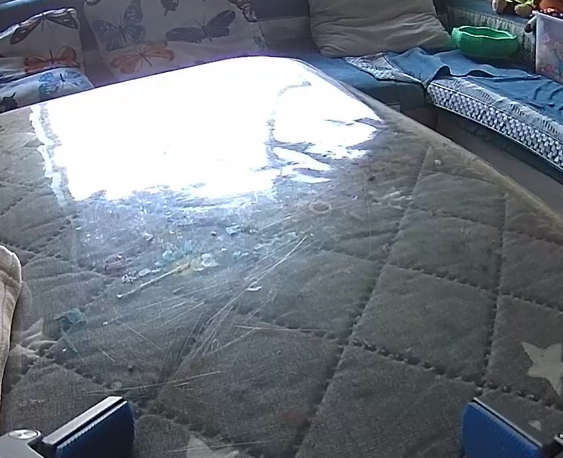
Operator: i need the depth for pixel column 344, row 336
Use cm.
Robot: about 18.4 centimetres
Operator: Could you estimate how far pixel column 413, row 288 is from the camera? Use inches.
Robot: about 8.1 inches
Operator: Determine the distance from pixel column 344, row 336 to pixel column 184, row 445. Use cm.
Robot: about 7.2 centimetres
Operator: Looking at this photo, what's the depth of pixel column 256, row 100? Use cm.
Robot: about 41.3 centimetres
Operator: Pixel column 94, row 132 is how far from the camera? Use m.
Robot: about 0.373 metres
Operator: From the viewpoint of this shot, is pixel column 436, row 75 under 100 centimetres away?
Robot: no
